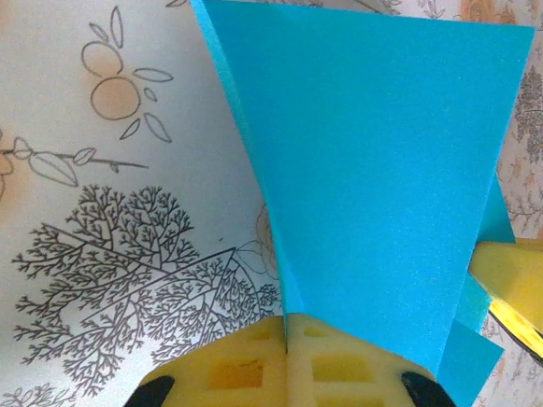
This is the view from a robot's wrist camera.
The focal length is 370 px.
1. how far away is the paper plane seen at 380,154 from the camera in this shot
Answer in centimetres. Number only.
11.5
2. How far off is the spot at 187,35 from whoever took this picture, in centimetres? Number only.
10.8
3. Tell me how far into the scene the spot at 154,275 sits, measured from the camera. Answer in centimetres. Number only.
11.1
